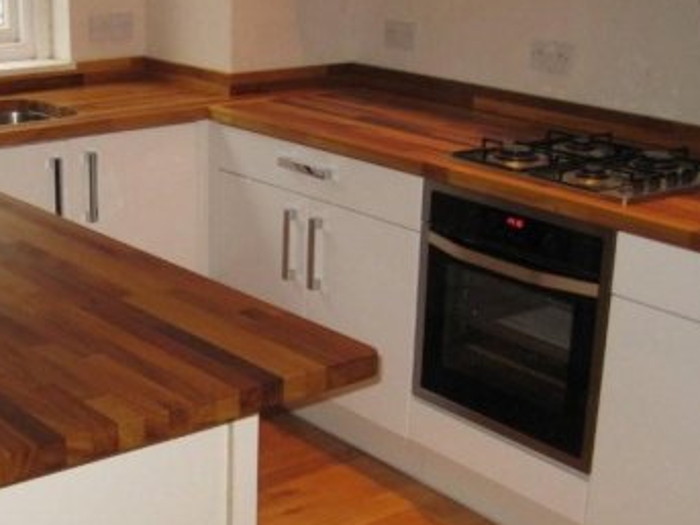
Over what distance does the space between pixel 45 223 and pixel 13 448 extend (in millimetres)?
1043

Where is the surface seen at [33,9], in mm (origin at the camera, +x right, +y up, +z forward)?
(-1052, 845, 4046)

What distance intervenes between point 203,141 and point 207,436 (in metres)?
2.07

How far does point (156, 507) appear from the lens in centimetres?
174

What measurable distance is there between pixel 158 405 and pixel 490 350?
1563 millimetres

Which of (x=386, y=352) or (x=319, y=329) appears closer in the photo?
(x=319, y=329)

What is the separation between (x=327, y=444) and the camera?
3.55 meters

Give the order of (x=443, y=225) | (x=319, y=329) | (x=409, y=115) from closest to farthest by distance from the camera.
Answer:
1. (x=319, y=329)
2. (x=443, y=225)
3. (x=409, y=115)

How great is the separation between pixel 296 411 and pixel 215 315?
6.08 ft

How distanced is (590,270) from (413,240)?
539 millimetres

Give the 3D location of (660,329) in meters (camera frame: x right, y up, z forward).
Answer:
(0.64, -0.14, 2.64)

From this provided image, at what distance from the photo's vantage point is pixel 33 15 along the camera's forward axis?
4049 mm

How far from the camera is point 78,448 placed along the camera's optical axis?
1.46 m

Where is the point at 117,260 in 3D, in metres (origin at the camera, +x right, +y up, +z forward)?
(-0.42, 0.00, 2.17)

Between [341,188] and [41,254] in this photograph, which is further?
[341,188]

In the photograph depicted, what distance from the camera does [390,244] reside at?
320 centimetres

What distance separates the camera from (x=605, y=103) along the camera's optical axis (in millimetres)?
3417

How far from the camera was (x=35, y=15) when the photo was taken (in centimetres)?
405

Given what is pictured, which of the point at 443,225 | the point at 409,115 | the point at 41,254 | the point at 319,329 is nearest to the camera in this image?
the point at 319,329

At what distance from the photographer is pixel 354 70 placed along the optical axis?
4.15m

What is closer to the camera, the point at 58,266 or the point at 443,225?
the point at 58,266

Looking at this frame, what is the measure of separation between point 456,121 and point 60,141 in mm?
1120

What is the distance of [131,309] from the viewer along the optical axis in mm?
1914
